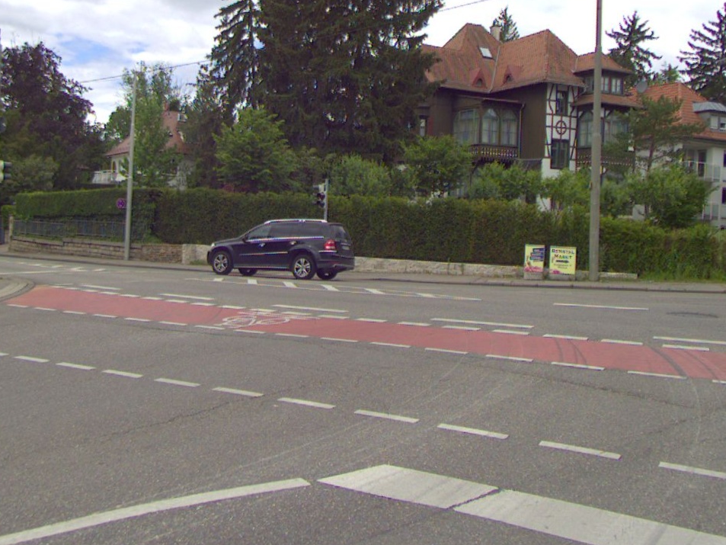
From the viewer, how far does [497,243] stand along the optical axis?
27608 mm

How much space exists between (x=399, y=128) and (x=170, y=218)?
16.0m

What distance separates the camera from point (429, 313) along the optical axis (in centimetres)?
1206

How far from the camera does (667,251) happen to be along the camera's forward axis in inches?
1040

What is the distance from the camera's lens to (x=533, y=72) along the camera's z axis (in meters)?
52.6

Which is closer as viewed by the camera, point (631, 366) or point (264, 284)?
point (631, 366)

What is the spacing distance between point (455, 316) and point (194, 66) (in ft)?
174

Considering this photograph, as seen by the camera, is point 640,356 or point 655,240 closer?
point 640,356

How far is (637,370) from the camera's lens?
319 inches

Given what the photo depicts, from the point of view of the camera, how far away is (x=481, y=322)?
11120 millimetres

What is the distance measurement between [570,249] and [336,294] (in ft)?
47.4

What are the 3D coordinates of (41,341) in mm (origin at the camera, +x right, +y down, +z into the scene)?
(-3815, 804, 8525)

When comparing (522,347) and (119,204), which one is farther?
(119,204)

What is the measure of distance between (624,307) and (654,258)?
535 inches

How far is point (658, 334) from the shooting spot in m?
10.4

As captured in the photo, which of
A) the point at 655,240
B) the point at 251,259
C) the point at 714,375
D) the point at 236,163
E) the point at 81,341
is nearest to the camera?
the point at 714,375

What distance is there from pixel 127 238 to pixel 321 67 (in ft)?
46.7

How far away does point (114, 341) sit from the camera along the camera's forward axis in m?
8.74

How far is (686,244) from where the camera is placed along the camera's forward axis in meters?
26.3

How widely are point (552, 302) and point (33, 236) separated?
108ft

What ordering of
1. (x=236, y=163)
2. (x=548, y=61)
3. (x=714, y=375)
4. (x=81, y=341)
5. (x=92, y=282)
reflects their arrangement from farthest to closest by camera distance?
(x=548, y=61), (x=236, y=163), (x=92, y=282), (x=81, y=341), (x=714, y=375)

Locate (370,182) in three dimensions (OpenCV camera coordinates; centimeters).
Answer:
(28, -403, 3500)

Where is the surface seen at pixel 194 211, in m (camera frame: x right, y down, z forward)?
(-7.52, -2.57, 32.58)
